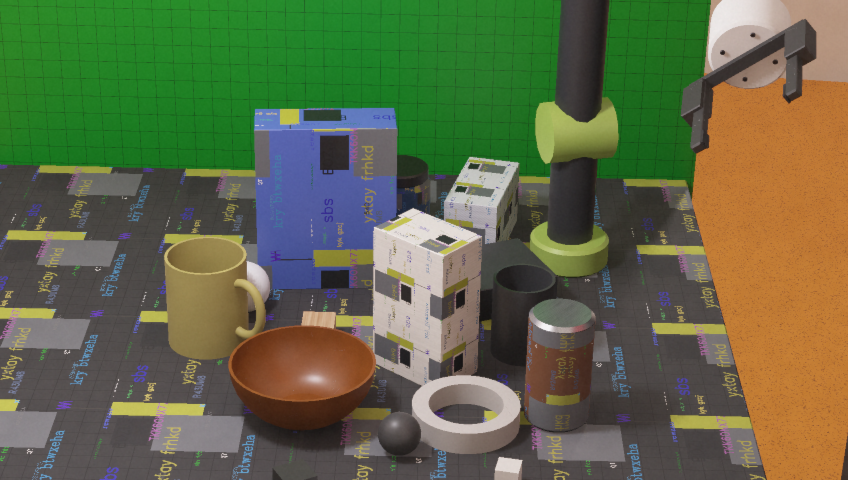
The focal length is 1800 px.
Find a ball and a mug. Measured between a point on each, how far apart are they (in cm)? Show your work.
Ball: at (399, 433), depth ≈ 174.8 cm
Mug: at (209, 297), depth ≈ 189.5 cm
Offset across the image ≈ 23.8 cm
Depth offset = 189.5 − 174.8 = 14.7 cm
Distance = √(offset across the image² + depth offset²) = √(23.8² + 14.7²) = 28.0 cm
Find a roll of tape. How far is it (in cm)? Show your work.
Pixel: (466, 433)
Edge pixels: (412, 414), (519, 414)
Size in pixels = 519 − 412 = 107 px
Real size ≈ 10.7 cm
Depth = focal length × real size / size in pixels = 1800 × 10.7 / 107 = 180.0 cm
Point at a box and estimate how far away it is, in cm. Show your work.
Pixel: (323, 193)
Edge pixels: (325, 109), (327, 288)
Size in pixels = √((327 − 325)² + (288 − 109)²) = 179 px
Real size ≈ 20.8 cm
Depth = focal length × real size / size in pixels = 1800 × 20.8 / 179 = 209.2 cm
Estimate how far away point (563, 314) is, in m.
1.78
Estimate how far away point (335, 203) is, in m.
2.02
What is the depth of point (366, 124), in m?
2.00
